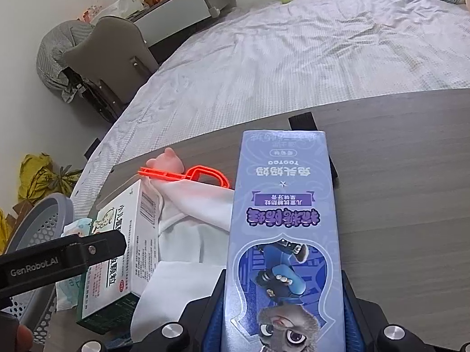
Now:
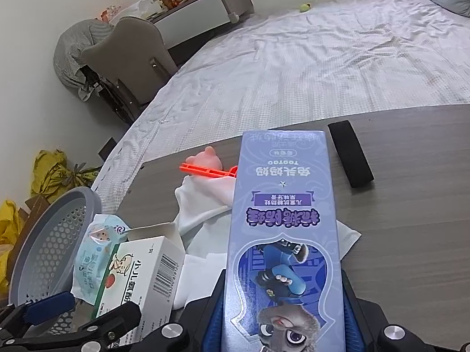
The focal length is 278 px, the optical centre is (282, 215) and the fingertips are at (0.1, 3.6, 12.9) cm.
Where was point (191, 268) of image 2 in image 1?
[160, 273]
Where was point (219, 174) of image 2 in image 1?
[176, 177]
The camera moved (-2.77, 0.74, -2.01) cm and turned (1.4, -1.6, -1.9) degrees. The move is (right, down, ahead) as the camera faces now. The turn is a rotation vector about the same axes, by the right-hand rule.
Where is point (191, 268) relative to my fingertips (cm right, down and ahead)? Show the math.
Match in image 1: (160, 273)
Lens distortion: too large to triangulate
Depth: about 21.6 cm
Right of the camera: about -7.4 cm
Down from the camera: about 4.3 cm
From the fingertips = (right, down, depth) - fingertips = (-7.4, 4.3, 21.6) - (0.1, 3.6, 12.9) = (-7.5, 0.7, 8.7) cm
Would the fingertips close on that exact spot? no
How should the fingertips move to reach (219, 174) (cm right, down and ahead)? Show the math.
Match in image 1: (176, 177)
Lens distortion: too large to triangulate
Depth: about 25.8 cm
Right of the camera: about -6.0 cm
Down from the camera: about -3.9 cm
From the fingertips = (right, down, depth) - fingertips = (-6.0, -3.9, 25.8) - (0.1, 3.6, 12.9) = (-6.1, -7.5, 12.9) cm
Would the fingertips close on that exact spot? no
